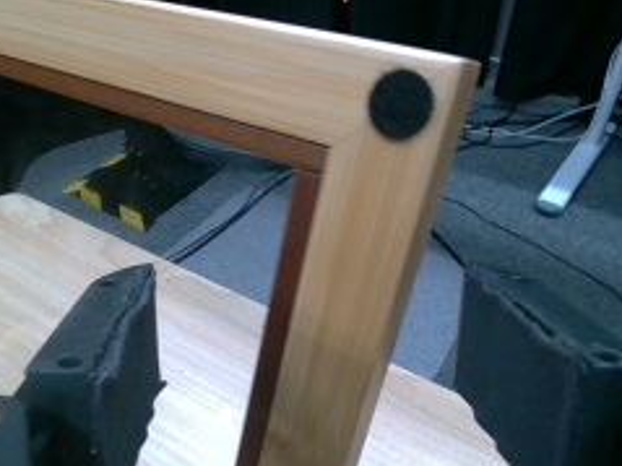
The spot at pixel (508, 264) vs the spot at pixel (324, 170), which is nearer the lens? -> The spot at pixel (324, 170)
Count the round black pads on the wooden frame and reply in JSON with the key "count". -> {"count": 1}
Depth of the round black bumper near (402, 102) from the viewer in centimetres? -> 9.6 centimeters
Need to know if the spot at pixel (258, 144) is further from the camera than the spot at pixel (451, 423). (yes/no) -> No
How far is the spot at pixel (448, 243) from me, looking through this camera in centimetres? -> 143.0 centimeters
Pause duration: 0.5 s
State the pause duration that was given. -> The pause duration is 0.5 s.
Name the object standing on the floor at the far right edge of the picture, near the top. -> a light grey metal furniture leg
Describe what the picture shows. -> A light wooden frame with a round black pad on its corner is seen between two dark gripper fingers, above a wood-grain tabletop with a grey carpeted floor and cables behind it.
